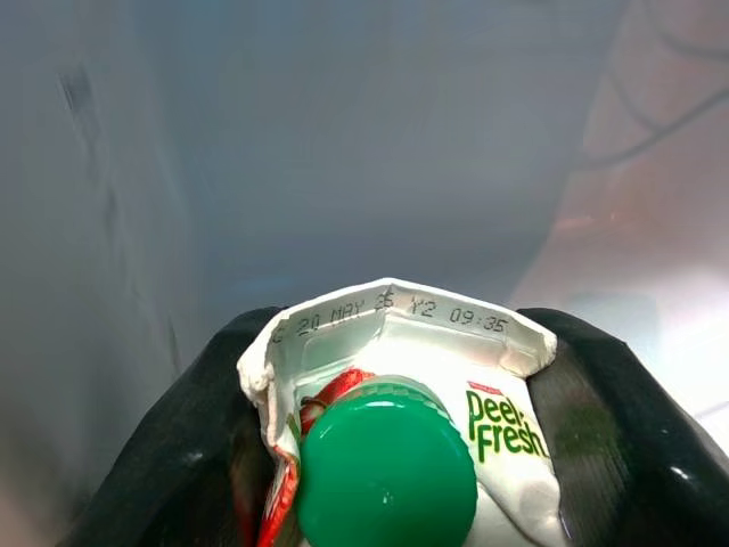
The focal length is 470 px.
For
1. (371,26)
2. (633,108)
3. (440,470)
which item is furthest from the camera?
(633,108)

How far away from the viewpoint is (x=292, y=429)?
0.068 metres

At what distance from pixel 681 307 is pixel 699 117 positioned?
0.127 metres

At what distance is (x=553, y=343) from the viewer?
0.078m

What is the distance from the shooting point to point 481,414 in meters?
0.077

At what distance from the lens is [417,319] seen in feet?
0.267

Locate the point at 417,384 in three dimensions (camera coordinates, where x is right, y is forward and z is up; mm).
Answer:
(8, 77, -19)

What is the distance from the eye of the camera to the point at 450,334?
0.269ft

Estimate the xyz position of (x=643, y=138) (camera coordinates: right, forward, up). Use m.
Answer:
(0.199, 0.331, 0.098)

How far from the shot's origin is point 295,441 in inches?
2.63

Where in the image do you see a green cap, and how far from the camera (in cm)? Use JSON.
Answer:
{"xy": [387, 470], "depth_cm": 6.4}

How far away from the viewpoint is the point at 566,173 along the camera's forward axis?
12.92 inches

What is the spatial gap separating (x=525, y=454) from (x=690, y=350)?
0.252m

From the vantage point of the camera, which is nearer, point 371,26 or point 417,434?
point 417,434

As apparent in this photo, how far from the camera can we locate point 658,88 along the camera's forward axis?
0.306 metres

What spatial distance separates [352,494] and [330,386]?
0.019m

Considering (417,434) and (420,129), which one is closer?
(417,434)

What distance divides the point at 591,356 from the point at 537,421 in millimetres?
16
